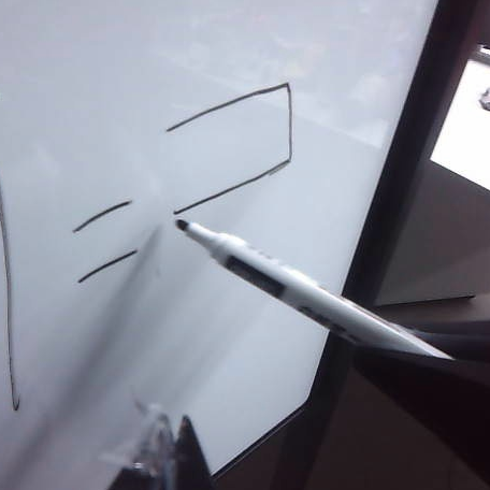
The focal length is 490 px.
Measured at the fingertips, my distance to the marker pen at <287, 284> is 12 centimeters.
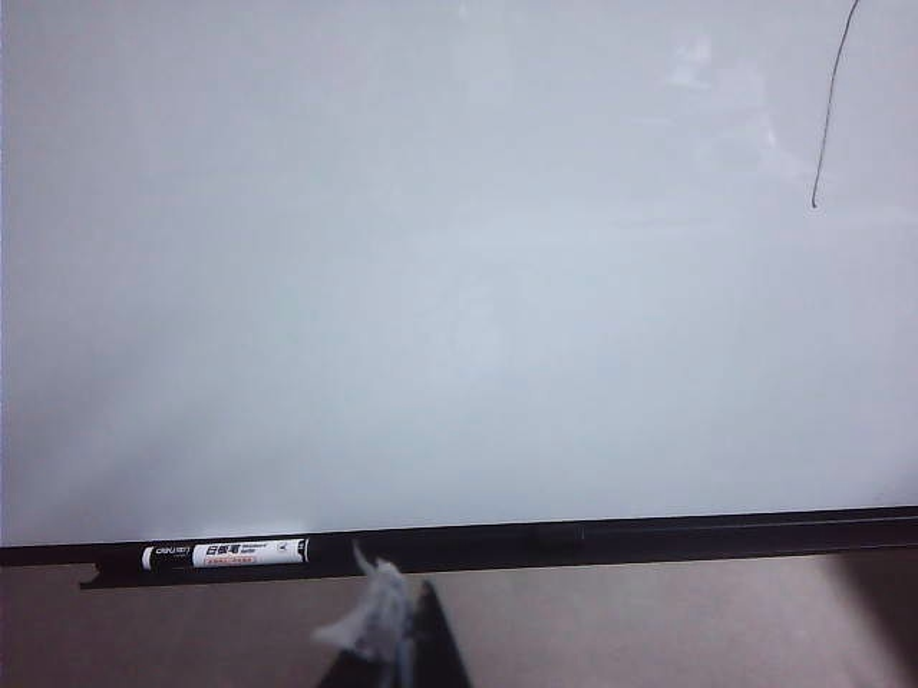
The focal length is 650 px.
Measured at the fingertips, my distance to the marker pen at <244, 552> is 39 centimeters.
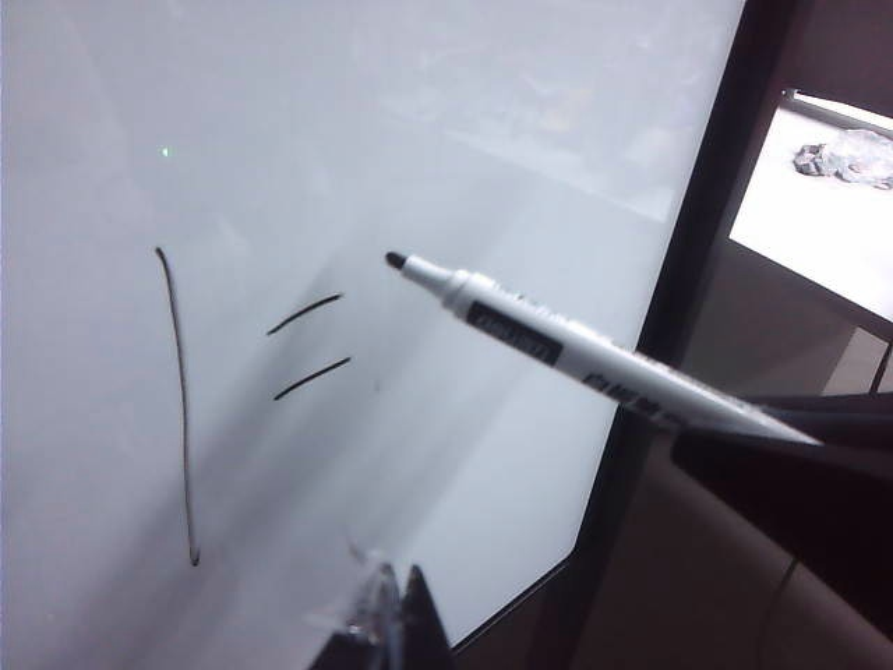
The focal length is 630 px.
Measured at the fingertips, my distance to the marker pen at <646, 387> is 10 centimeters.
